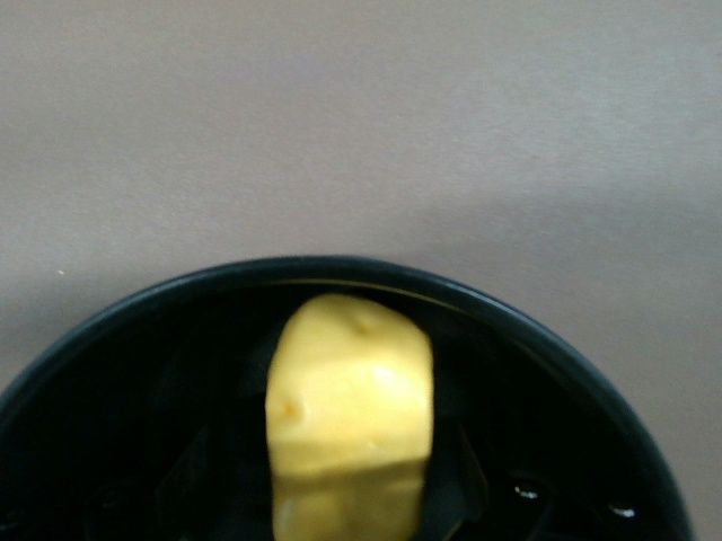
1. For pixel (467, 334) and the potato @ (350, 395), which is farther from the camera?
Pixel (467, 334).
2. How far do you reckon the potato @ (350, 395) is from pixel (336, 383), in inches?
0.2 inches.
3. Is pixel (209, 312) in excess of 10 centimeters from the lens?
Yes.
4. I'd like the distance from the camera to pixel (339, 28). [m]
0.162 meters.
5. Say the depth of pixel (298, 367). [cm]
12.4 centimeters.
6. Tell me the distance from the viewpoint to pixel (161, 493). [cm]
11.4 centimeters.
